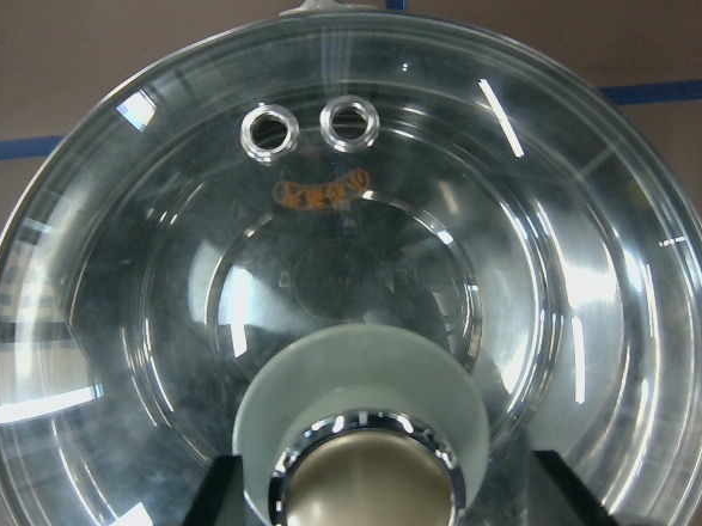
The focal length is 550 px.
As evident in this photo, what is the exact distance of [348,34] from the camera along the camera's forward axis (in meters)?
0.16

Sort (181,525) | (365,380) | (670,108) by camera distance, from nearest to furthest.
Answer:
(181,525) → (365,380) → (670,108)

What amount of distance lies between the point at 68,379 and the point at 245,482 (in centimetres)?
8.7

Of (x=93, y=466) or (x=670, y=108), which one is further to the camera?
(x=670, y=108)

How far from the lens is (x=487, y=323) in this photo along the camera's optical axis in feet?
0.83

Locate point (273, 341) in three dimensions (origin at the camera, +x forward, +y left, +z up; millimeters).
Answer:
(260, 37, -37)

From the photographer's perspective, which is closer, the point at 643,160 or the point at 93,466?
the point at 643,160

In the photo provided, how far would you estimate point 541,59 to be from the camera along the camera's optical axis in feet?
0.53

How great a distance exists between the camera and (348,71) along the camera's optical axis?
0.17m

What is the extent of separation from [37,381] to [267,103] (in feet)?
0.39

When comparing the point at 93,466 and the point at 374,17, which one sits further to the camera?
the point at 93,466

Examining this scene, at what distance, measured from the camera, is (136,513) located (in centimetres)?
20.5

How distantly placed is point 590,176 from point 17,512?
21.5 cm

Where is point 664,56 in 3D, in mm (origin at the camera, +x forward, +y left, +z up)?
(292, -165, 109)

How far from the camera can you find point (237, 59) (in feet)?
0.54

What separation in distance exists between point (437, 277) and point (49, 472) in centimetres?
17.0

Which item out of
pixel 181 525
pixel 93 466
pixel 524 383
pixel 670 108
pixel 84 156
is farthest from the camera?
pixel 670 108

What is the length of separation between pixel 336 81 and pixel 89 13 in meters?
0.18

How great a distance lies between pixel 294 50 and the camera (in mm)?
167

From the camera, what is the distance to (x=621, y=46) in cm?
29.1

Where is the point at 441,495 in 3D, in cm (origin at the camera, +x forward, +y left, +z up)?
(12.9, -2.1, -5.4)

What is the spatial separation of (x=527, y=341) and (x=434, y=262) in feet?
0.17

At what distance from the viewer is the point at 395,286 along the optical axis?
25.8 cm
